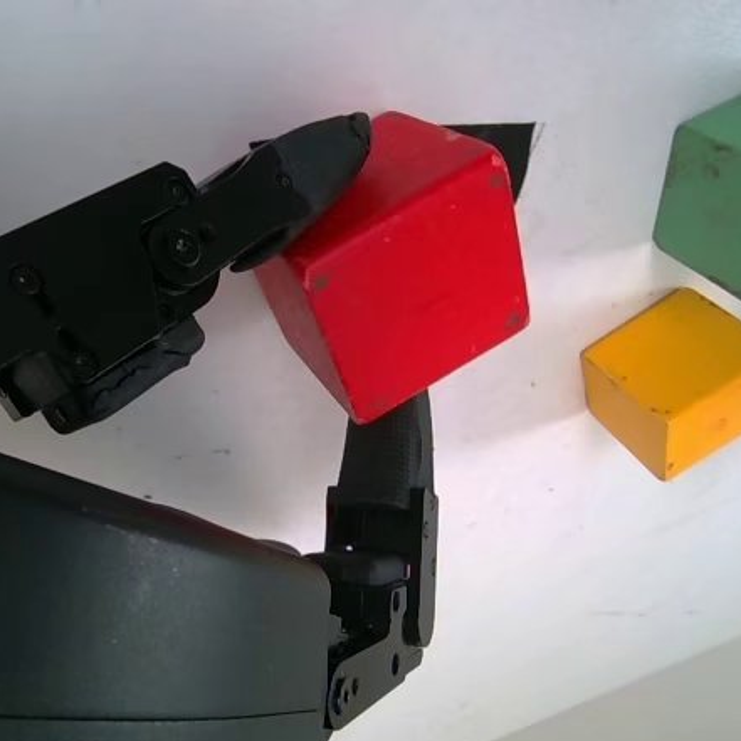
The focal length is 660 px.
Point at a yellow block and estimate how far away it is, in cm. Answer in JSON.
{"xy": [683, 378], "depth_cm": 24.5}
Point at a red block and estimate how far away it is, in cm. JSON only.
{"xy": [402, 286], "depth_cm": 12.5}
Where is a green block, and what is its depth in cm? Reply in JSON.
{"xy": [726, 222], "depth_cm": 20.9}
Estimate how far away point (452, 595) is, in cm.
38.9
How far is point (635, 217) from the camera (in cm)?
23.2
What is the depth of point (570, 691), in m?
0.653
